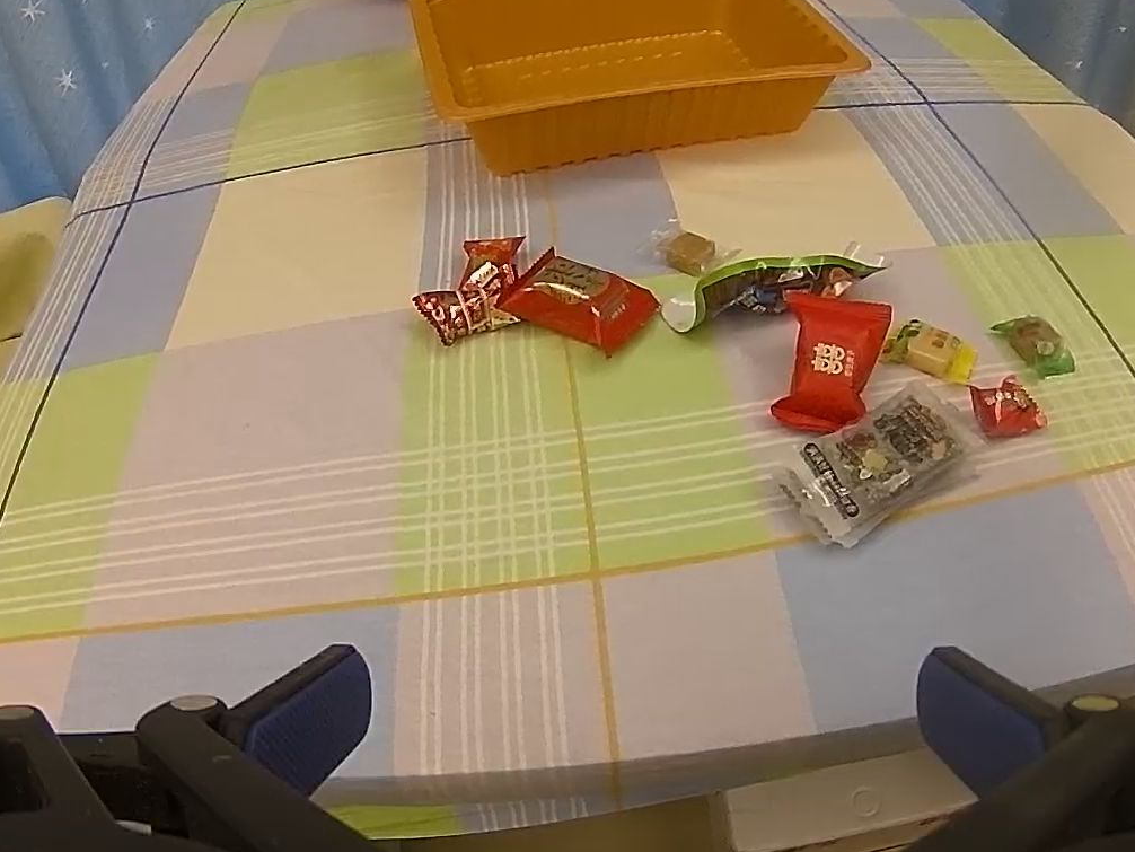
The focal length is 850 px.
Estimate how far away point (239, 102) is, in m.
0.598
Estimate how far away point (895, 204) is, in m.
0.492
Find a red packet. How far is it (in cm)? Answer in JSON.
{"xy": [568, 297], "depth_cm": 39.3}
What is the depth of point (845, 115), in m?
0.565
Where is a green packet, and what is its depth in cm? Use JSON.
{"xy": [756, 282], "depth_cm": 39.7}
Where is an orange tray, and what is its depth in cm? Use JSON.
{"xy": [581, 63], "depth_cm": 60.0}
